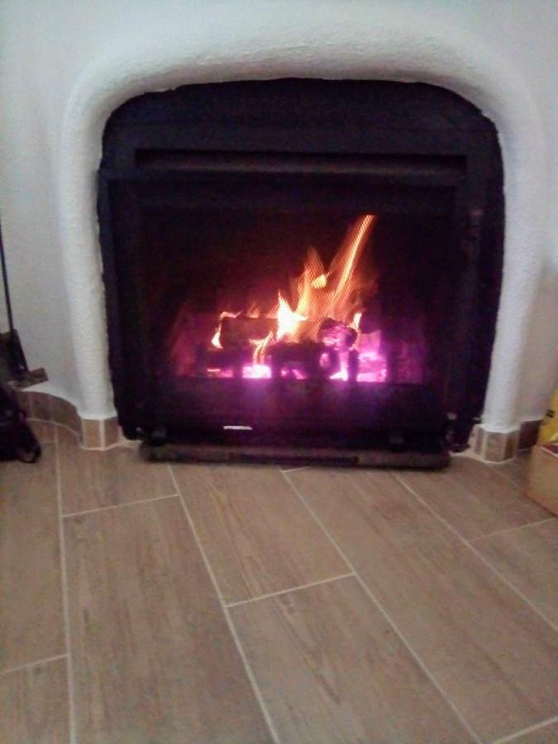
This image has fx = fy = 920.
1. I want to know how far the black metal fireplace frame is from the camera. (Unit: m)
Roughly 1.59 m
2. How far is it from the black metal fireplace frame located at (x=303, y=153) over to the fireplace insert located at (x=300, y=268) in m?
Roughly 0.27 m
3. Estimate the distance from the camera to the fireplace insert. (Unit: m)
Roughly 1.80 m
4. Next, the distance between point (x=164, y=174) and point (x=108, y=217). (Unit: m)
Roughly 0.13 m
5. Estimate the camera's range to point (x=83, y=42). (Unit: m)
Roughly 1.58 m
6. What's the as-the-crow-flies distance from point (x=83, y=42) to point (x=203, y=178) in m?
Roughly 0.31 m
